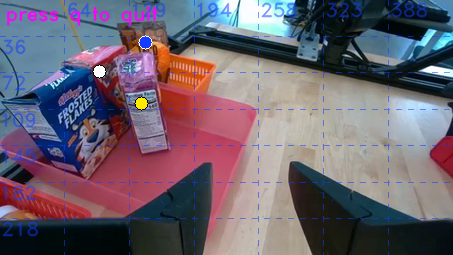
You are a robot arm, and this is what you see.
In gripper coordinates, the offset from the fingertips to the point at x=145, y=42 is 6.1 in left, 2.4 in up and 12.7 in forward.
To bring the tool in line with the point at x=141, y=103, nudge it left.
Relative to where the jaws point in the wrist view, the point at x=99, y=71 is 1.1 in up.
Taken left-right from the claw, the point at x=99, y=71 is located 6.6 in left.
